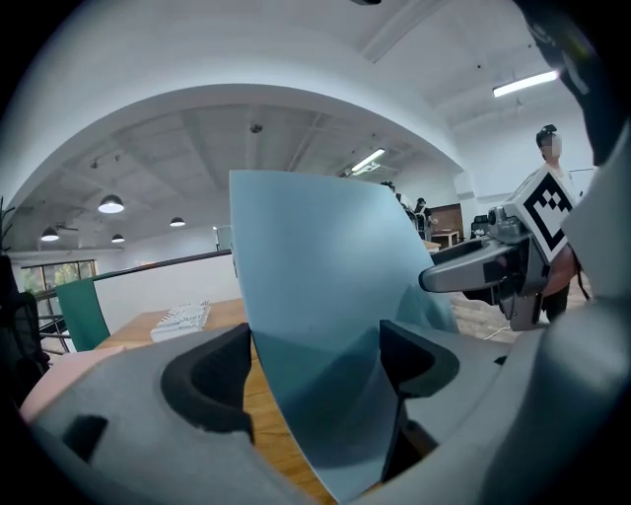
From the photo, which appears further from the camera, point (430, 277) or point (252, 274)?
point (430, 277)

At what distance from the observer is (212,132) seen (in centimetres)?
226.4

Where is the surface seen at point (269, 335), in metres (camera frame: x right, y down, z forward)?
(-0.024, 0.045, 0.070)

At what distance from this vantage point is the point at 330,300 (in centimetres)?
9.2

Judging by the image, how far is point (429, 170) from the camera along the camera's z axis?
10.453ft

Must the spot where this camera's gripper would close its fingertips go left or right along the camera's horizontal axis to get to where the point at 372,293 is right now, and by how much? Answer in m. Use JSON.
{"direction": "right", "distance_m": 0.034}

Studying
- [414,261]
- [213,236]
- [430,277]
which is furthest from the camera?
[213,236]

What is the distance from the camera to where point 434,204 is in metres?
3.280

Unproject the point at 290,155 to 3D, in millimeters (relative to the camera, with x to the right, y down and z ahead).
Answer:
(-694, -2703, 3789)

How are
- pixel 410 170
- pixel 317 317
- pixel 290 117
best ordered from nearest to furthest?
pixel 317 317 < pixel 290 117 < pixel 410 170

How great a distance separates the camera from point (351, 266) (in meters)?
0.106

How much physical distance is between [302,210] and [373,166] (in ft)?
15.076

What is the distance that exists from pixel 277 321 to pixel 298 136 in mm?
4057

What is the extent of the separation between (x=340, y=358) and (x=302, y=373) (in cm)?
2.4

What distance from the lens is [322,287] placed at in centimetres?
9.3

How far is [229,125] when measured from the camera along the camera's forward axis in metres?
2.242

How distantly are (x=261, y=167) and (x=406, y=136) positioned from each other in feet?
13.388

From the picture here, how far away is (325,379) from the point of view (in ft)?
0.223

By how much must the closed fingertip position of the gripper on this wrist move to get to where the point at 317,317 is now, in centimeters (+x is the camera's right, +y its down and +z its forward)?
(-0.6, -1.3, -2.6)

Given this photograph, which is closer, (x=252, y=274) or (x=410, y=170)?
(x=252, y=274)

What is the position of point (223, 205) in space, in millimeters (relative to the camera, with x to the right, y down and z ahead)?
(-3511, -1703, 5059)

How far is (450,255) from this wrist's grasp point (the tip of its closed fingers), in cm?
20.8

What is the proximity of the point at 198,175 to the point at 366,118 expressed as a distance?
484.1 cm

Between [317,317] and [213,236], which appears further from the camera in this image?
[213,236]

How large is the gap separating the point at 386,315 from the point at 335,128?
391.2 centimetres

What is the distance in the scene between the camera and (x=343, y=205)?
13.1 centimetres

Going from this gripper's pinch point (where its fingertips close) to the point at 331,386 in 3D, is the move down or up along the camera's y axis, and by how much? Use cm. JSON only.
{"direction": "down", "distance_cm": 2.5}
